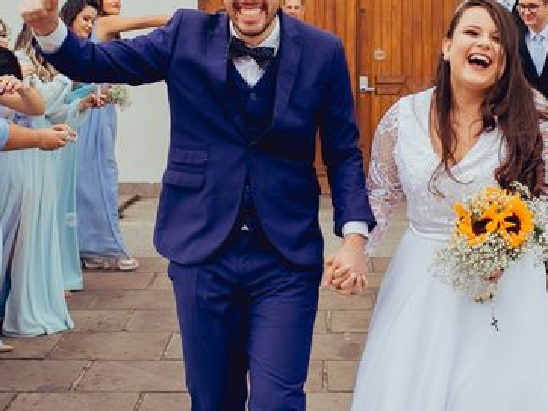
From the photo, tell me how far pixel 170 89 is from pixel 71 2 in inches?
205

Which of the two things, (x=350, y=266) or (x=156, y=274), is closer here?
(x=350, y=266)

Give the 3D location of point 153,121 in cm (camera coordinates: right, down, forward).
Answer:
(-134, -93, 1350)

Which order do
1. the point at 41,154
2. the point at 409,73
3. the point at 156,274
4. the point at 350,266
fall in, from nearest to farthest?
the point at 350,266
the point at 41,154
the point at 156,274
the point at 409,73

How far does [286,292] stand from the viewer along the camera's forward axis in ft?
12.3

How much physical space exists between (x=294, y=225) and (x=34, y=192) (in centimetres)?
427

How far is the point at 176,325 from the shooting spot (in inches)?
310

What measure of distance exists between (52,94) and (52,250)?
104cm

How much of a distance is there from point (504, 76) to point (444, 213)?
494mm

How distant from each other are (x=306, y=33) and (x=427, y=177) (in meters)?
0.61

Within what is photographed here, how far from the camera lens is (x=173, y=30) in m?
3.83

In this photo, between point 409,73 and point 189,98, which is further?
point 409,73

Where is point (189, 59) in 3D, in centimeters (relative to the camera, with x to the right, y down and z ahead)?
(-26, -45, 377)

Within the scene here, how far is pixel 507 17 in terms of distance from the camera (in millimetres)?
3929

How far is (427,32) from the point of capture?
1334 centimetres

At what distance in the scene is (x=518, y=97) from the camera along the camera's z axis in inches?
155

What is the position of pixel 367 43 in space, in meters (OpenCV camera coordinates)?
(1.03, -1.81, 13.39)

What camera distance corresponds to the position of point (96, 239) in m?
9.82

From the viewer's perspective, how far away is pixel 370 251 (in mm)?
4154

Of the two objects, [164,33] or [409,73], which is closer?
[164,33]

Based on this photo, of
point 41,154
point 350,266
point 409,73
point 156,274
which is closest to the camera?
point 350,266

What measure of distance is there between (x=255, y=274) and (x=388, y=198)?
65 cm

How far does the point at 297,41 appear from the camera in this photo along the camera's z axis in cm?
380
